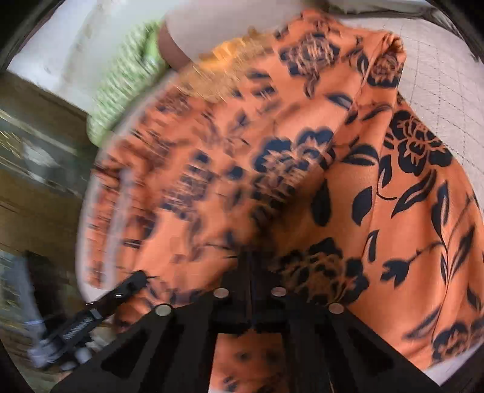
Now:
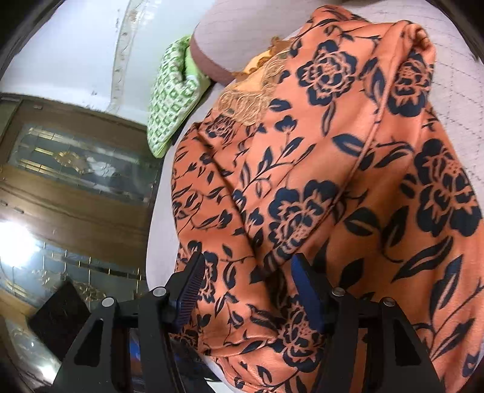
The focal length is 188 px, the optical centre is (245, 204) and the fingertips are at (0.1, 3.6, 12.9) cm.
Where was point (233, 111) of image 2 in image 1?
[195, 89]
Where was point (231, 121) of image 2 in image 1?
[189, 99]
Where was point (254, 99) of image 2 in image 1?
[223, 75]
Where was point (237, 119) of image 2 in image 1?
[197, 96]
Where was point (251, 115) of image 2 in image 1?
[219, 87]
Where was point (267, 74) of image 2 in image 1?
[241, 54]
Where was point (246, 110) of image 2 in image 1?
[210, 86]
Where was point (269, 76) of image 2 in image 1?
[243, 55]
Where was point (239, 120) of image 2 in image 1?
[200, 96]
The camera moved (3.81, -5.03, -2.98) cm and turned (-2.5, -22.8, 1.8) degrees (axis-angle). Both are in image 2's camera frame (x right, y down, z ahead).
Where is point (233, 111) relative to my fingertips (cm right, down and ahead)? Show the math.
Same point in image 1: (195, 89)
Lens distortion: too large to triangulate
Depth by eye ~ 30.6 cm
Right of the camera ~ -2.0 cm
Down from the camera ~ -16.7 cm
From the fingertips = (right, down, depth) - fingertips = (-2.0, -16.7, 30.6) - (0.1, 3.6, 12.9) = (-2.1, -20.3, 17.7) cm
Between the fingers? no
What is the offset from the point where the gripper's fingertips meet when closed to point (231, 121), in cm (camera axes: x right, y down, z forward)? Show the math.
Same point in image 1: (189, 99)
Lens distortion: too large to triangulate
Depth by eye ~ 30.8 cm
Right of the camera ~ -2.5 cm
Down from the camera ~ -14.7 cm
From the fingertips = (right, down, depth) - fingertips = (-2.5, -14.7, 30.8) - (0.1, 3.6, 12.9) = (-2.6, -18.3, 17.9) cm
Between the fingers? no
